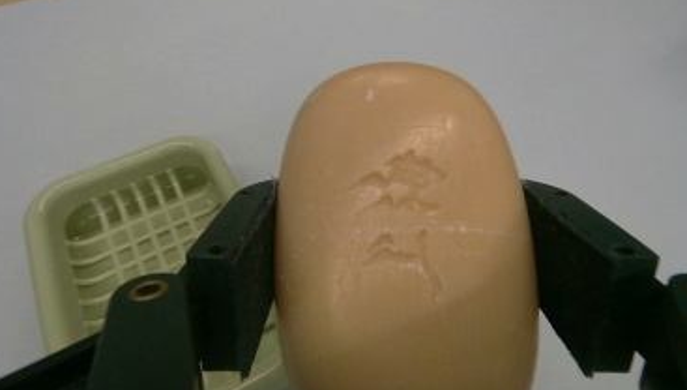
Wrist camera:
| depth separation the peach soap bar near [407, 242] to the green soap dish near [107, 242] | 111 millimeters |
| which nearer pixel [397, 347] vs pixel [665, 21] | Pixel [397, 347] |
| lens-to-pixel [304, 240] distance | 79 millimeters |
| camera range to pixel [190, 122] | 242 millimeters |
